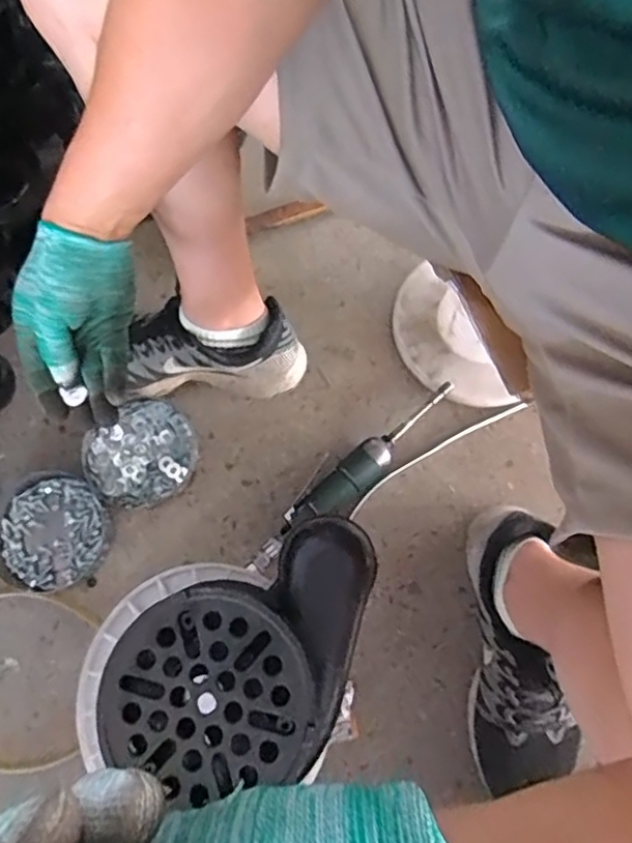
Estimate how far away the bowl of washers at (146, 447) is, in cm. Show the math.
Edges: (81, 454), (198, 454)
Real size across the view: about 14.1 cm
Apparent size = 198 - 81 = 117 px
Focal length: about 610 px
Distance from the camera = focal length * real size / apparent size = 610 * 14.1 / 117 = 73.5 cm
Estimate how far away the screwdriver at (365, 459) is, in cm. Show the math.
Edges: (283, 534), (449, 387)
Real size across the view: about 26.0 cm
Apparent size = sqrt((449 - 283)^2 + (534 - 387)^2) = 222 px
Distance from the camera = focal length * real size / apparent size = 610 * 26.0 / 222 = 71.4 cm
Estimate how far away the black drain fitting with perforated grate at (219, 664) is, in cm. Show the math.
Edges: (291, 530), (291, 785)
Real size across the view: about 17.8 cm
Apparent size = 785 - 530 = 255 px
Distance from the camera = focal length * real size / apparent size = 610 * 17.8 / 255 = 42.6 cm
